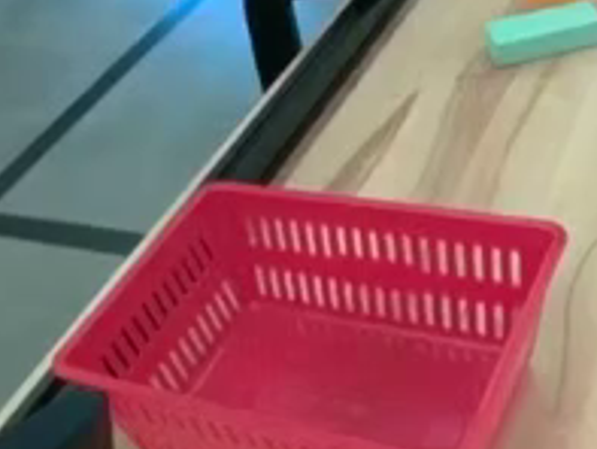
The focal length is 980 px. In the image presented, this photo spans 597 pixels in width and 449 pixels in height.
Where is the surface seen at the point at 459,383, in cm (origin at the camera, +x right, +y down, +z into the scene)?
(6.1, 6.0, 37.0)

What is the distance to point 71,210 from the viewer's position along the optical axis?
2.128 meters

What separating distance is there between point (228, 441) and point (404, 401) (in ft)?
0.253

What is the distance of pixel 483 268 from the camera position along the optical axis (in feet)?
1.190

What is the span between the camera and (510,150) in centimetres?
48.5

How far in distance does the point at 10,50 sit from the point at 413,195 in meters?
2.623

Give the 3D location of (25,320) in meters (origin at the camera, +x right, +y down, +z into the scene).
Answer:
(-0.518, 0.182, 1.857)

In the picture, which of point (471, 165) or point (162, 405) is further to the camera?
point (471, 165)

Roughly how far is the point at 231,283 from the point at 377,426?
0.313 feet

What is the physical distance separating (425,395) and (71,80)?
2.406 meters

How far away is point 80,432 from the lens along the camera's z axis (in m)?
0.094

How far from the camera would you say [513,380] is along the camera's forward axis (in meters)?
0.332

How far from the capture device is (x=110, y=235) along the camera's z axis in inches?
79.67

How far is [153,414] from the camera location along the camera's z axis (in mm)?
332

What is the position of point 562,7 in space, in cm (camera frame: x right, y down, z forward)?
(14.8, -12.2, 55.8)

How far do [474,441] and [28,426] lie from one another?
0.207 metres

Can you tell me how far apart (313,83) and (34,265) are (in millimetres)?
1549

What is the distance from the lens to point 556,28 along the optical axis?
1.780ft

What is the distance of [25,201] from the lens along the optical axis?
220.2cm
